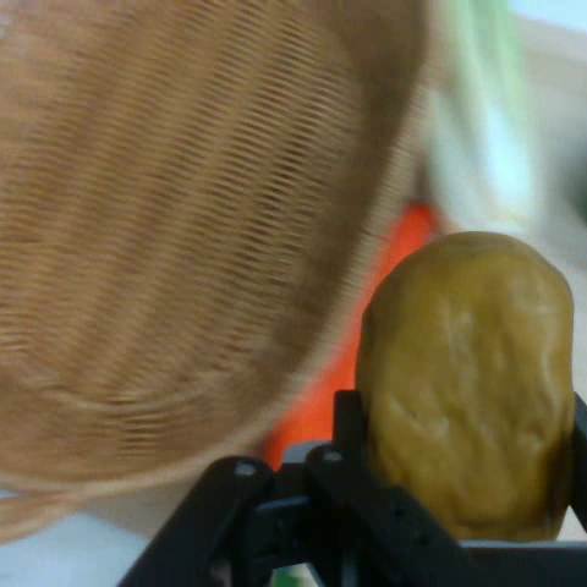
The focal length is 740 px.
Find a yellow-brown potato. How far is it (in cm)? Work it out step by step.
Location: (462, 369)
Opposite edges: (357, 386), (571, 386)
Apparent span = 571 − 357 = 214 px
Real span ≈ 4.4 cm
Distance from the camera = focal length × real span / apparent span = 740 × 4.4 / 214 = 15.2 cm
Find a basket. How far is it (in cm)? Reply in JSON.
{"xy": [177, 180], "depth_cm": 40.6}
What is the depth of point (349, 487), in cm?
11.9
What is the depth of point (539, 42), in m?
0.44
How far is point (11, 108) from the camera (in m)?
0.41
